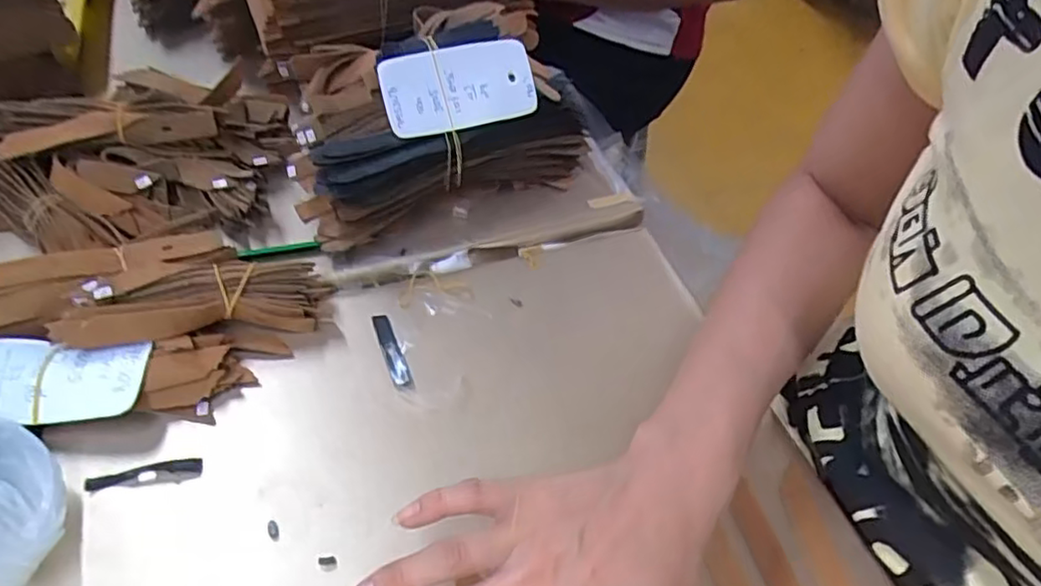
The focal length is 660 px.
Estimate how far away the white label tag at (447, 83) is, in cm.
44.8
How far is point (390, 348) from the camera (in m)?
0.397
